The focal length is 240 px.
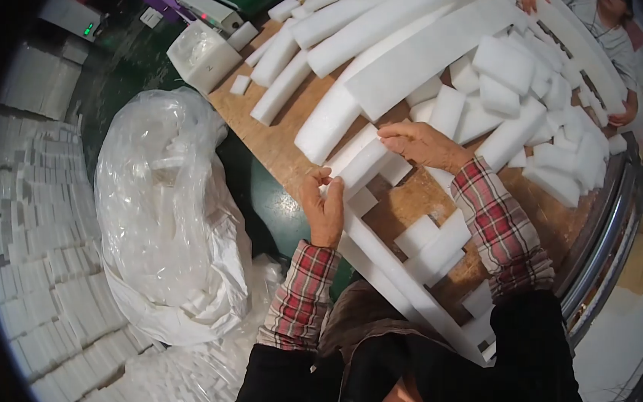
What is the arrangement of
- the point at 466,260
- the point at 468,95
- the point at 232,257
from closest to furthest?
the point at 468,95
the point at 466,260
the point at 232,257

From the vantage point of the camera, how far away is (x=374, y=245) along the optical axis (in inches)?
13.70

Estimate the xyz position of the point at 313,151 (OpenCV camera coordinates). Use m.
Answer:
(-0.015, -0.089, 0.417)

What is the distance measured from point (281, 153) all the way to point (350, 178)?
21.1 cm

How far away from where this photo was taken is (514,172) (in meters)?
0.404

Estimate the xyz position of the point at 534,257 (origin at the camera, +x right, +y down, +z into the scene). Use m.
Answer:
(0.253, 0.067, 0.188)

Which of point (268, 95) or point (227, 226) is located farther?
point (227, 226)

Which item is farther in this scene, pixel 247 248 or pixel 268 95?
pixel 247 248

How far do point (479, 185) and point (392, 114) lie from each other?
275mm

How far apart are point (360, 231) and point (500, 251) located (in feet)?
0.677

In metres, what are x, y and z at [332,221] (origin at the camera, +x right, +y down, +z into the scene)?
(0.016, 0.029, 0.332)

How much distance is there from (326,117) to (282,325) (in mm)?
351

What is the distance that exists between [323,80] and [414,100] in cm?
20.8

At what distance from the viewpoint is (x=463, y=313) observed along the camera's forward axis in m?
0.416

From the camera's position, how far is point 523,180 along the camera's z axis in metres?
0.394

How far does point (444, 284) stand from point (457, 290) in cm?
3.7

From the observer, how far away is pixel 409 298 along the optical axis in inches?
13.03

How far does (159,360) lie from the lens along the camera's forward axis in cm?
98.6

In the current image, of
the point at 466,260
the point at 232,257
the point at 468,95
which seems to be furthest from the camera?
the point at 232,257

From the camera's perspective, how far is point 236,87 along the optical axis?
521mm

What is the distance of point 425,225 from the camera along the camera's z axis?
16.72 inches

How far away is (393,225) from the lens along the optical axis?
0.456 m
